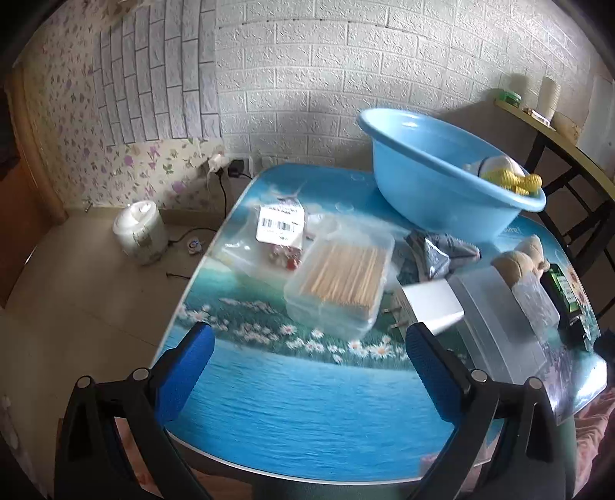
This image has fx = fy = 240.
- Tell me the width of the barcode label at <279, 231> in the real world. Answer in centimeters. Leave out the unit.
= 3.8
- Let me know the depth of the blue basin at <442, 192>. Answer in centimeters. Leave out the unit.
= 17.6
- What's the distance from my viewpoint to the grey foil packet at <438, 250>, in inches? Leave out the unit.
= 7.4
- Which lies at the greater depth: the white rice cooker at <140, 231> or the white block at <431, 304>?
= white rice cooker
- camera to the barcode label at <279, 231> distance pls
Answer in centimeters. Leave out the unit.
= 18.4
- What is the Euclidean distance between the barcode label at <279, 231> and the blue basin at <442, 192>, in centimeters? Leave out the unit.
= 14.4
